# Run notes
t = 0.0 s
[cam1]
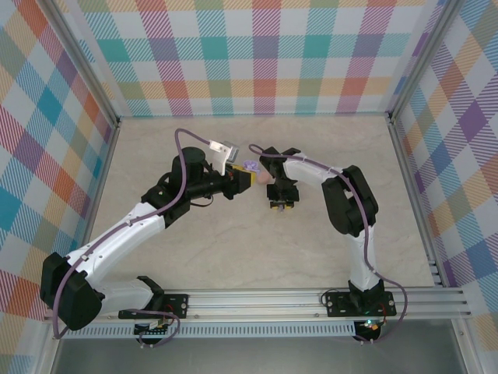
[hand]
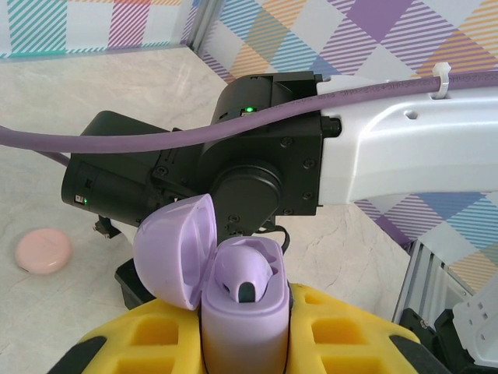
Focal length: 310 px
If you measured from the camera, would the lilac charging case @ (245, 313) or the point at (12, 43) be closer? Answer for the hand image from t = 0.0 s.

lilac charging case @ (245, 313)

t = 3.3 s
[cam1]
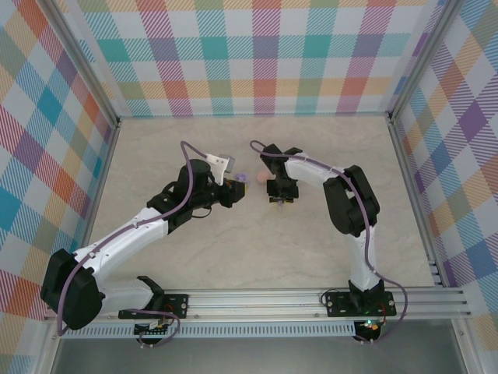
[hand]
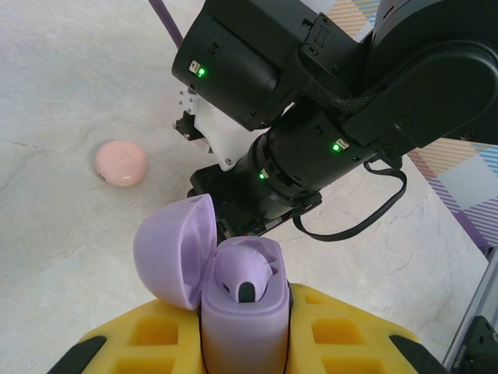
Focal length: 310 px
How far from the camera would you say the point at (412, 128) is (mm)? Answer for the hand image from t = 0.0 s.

142

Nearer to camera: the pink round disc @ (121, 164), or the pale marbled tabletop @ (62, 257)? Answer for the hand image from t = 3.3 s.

pale marbled tabletop

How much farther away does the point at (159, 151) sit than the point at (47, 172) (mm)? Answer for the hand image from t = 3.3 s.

65

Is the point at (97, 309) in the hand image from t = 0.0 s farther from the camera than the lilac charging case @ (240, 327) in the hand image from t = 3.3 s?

Yes.

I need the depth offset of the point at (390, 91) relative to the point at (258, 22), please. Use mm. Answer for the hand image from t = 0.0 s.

-558

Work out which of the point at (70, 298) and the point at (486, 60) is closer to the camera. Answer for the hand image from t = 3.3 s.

point at (486, 60)

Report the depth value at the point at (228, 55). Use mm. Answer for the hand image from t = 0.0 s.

785

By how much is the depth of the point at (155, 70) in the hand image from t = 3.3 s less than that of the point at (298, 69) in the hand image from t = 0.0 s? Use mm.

298

